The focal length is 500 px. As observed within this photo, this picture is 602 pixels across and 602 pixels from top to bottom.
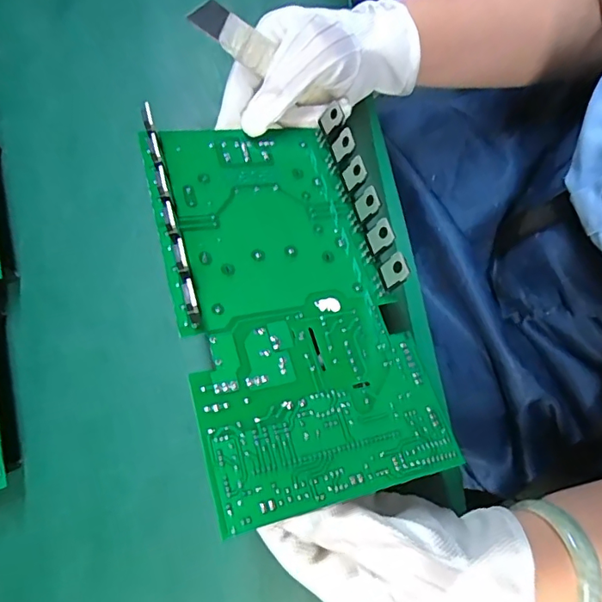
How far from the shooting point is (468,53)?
14.60 inches

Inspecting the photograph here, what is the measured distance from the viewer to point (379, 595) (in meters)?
0.239

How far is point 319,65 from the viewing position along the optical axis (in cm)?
31.2

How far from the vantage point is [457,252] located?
15.83 inches

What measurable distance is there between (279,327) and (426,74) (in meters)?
0.233

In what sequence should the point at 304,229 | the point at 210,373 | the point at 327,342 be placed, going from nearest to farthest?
the point at 210,373, the point at 327,342, the point at 304,229

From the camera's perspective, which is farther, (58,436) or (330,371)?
(58,436)

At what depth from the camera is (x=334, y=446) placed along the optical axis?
0.244 metres

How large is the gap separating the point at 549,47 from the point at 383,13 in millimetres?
139

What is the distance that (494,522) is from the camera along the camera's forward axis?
0.286 meters

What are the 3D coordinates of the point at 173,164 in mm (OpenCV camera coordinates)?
(-75, -80, 296)

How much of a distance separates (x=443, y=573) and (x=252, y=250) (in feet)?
0.625

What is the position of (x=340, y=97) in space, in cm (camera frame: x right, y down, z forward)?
(2.8, -14.1, 34.9)

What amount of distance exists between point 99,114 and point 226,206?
168 millimetres

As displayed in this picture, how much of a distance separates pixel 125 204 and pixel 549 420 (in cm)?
36.7

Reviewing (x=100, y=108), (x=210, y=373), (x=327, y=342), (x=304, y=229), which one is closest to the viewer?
(x=210, y=373)

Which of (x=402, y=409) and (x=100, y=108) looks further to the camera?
(x=100, y=108)

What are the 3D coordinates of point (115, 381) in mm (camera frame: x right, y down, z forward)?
(-120, 52, 326)

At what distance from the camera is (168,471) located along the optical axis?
1.047ft

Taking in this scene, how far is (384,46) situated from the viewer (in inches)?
13.02

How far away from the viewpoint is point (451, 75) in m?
0.377

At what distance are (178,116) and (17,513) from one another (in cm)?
29.2

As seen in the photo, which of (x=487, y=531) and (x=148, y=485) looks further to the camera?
(x=148, y=485)
